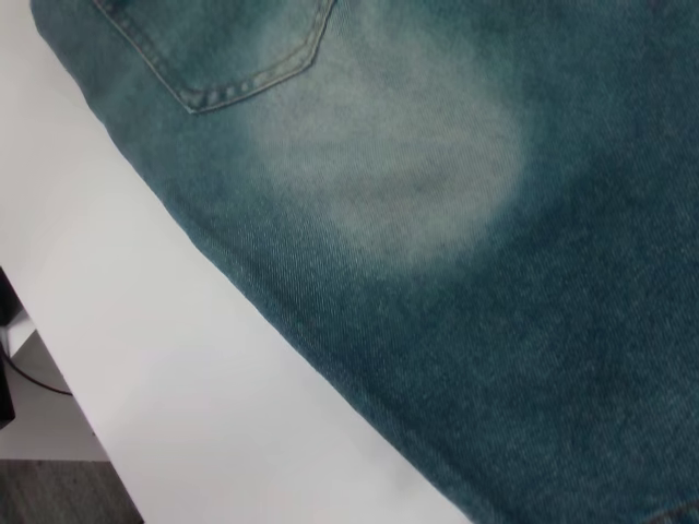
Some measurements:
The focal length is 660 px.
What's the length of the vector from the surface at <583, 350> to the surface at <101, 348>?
It comes to 8.7 inches.
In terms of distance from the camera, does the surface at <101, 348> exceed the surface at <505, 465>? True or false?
True.
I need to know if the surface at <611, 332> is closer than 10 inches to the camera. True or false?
True.
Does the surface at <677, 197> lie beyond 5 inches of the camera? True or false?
True.
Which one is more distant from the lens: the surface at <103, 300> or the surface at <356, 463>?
The more distant is the surface at <103, 300>.
